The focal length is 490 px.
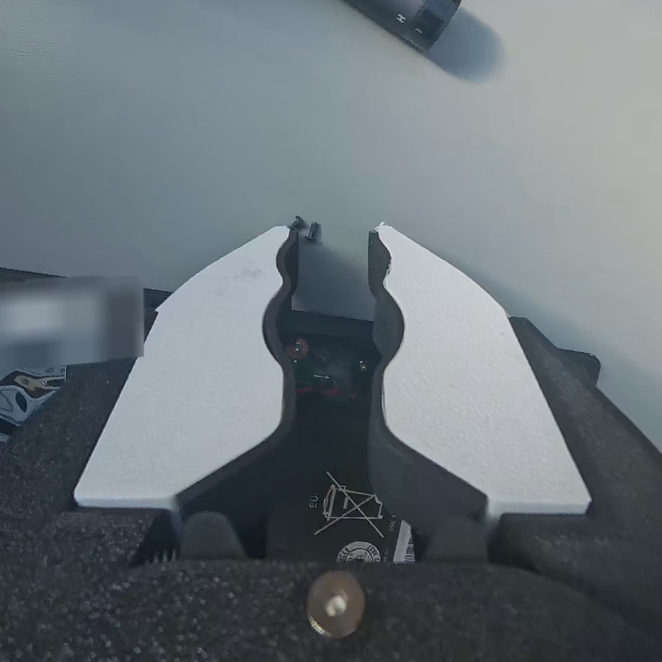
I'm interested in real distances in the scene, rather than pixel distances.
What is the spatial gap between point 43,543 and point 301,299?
3.88 inches

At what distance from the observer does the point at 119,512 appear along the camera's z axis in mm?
65

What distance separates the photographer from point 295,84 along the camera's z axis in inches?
5.09

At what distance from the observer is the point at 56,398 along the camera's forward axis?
7.9 centimetres

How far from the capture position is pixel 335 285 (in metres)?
0.150

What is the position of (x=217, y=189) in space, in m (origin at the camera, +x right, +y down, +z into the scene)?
(-0.033, -0.042, 0.138)

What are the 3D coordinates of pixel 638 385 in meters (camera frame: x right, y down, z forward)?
(0.104, 0.017, 0.168)

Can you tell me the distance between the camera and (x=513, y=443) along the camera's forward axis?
2.89 inches

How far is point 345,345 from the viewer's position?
146 mm

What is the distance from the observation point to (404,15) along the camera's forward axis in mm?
115

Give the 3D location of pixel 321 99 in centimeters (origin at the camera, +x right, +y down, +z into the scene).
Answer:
(-0.3, -6.7, 13.1)

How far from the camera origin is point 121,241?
14.1 cm

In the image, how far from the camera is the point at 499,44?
0.423 feet
